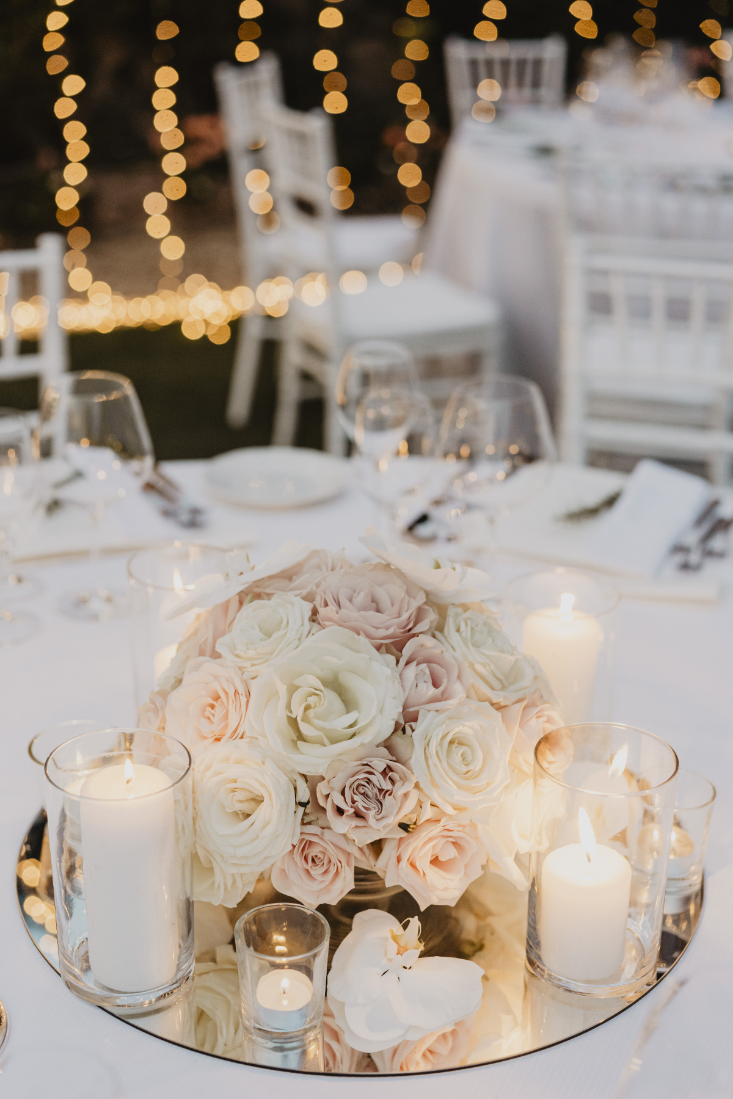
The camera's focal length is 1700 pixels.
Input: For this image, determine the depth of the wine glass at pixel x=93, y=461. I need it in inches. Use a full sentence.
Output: The wine glass at pixel x=93, y=461 is at a depth of 59.8 inches.
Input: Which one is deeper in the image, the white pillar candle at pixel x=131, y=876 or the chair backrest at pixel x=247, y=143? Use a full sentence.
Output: Of the chair backrest at pixel x=247, y=143 and the white pillar candle at pixel x=131, y=876, the one sitting further away is the chair backrest.
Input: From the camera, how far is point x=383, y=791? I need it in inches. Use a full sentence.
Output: From where the picture was taken, point x=383, y=791 is about 40.9 inches away.
